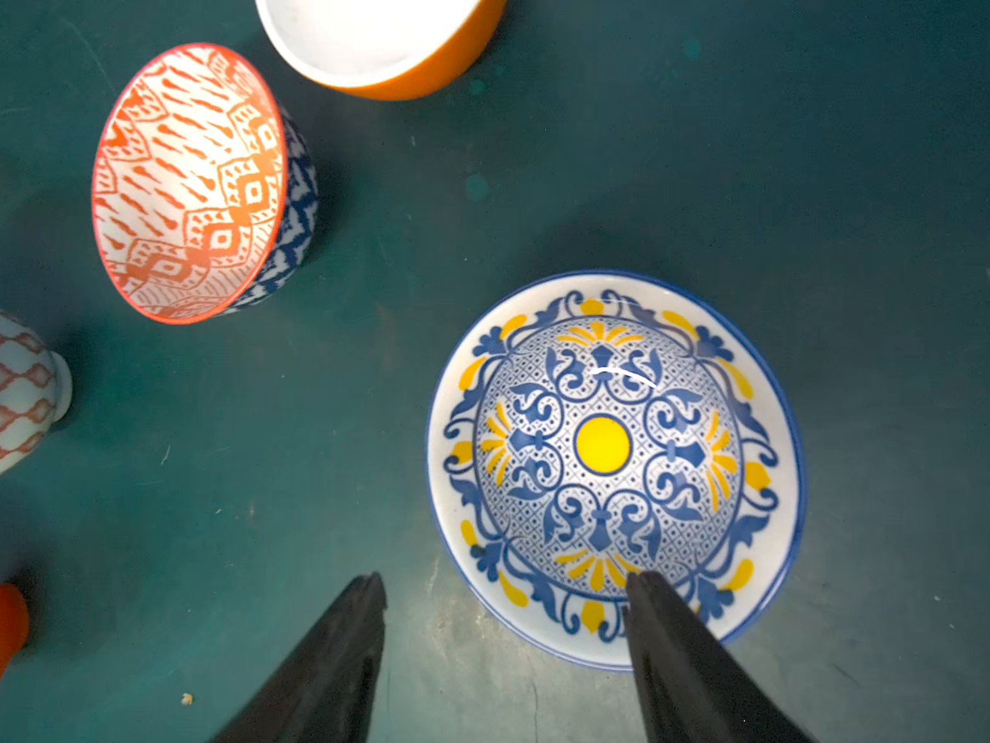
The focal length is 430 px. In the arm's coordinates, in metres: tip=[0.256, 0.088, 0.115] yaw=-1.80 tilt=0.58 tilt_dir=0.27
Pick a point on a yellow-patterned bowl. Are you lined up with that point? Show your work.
Yellow-patterned bowl: at (602, 442)
Spot straight below the gripper: (572, 503)
Gap right in the picture ~ 0.013 m
Gap up in the picture ~ 0.025 m
Picture right, in the arm's axes = (cos(yaw), sin(yaw)) = (cos(-1.80), sin(-1.80)) = (-0.227, -0.974)
Picture up, in the arm's axes = (-sin(yaw), cos(yaw)) = (0.974, -0.227)
Move = gap right * picture right + gap up * picture up = 0.013 * (-0.227, -0.974) + 0.025 * (0.974, -0.227) = (0.021, -0.018) m
Goal = tip + move = (0.256, 0.088) + (0.021, -0.018) = (0.277, 0.070) m
Distance to move = sqrt(0.021**2 + (-0.018)**2) = 0.028 m
Lined up (within 0.02 m)? 0.028 >= 0.02, so no
